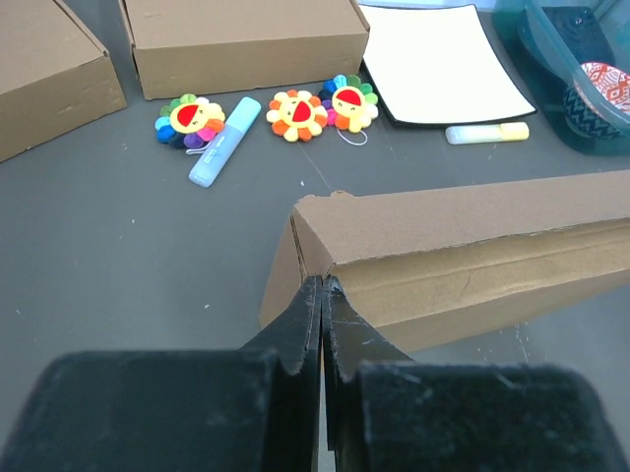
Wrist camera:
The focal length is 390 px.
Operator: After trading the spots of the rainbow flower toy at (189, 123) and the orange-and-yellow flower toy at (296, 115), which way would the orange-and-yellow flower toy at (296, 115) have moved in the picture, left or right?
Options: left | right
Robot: left
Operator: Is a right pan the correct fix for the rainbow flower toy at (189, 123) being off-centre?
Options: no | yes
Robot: no
